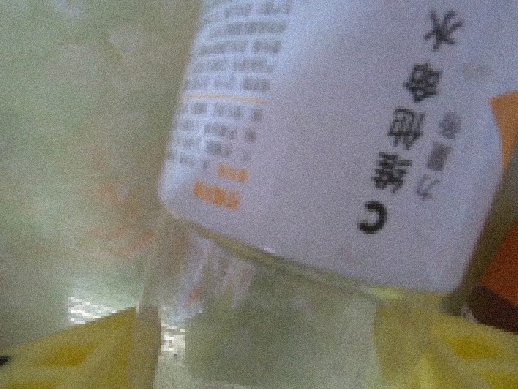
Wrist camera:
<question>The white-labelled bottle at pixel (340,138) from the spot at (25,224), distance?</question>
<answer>Roughly 4.2 inches.</answer>
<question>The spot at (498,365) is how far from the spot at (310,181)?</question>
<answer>roughly 2.0 inches</answer>
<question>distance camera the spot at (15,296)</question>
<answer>4.2 inches from the camera.</answer>
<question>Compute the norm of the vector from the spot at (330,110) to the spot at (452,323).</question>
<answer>They're about 2.4 inches apart.</answer>
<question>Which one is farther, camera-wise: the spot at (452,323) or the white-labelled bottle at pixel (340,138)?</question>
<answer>Farther: the spot at (452,323)</answer>
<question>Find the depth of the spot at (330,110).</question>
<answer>It's 1.9 inches away.</answer>
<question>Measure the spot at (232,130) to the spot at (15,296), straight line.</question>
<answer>~4.1 inches</answer>
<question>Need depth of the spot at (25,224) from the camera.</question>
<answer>The camera is 4.1 inches from the spot at (25,224).</answer>
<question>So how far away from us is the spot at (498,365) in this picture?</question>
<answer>That's 2.3 inches.</answer>
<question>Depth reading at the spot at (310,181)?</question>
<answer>Its depth is about 1.9 inches.</answer>
